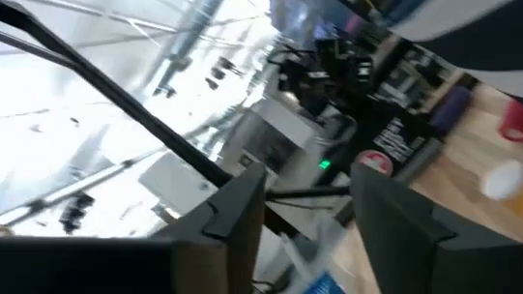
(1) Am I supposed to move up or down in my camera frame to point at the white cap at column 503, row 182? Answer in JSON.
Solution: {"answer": "down"}
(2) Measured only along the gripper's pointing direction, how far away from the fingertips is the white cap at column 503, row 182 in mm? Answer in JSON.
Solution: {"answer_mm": 168}
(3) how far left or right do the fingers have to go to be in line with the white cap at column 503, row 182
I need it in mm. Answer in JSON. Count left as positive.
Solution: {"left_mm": -210}
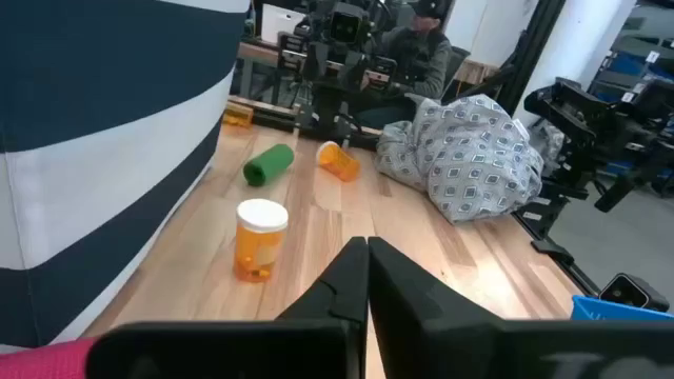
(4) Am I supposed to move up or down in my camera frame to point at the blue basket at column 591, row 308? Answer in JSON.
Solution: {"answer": "down"}
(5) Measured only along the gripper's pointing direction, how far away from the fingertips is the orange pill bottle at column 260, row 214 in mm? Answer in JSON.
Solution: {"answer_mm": 187}
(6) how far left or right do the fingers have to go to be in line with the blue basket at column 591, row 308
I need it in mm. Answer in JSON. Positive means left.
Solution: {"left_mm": -233}
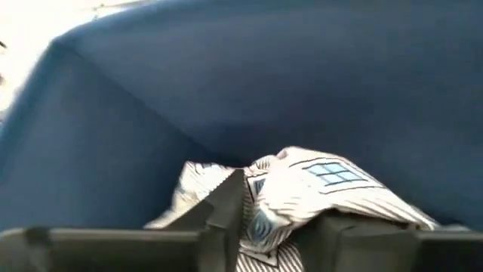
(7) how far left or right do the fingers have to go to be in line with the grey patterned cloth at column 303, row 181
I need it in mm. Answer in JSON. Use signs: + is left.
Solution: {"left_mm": -10}
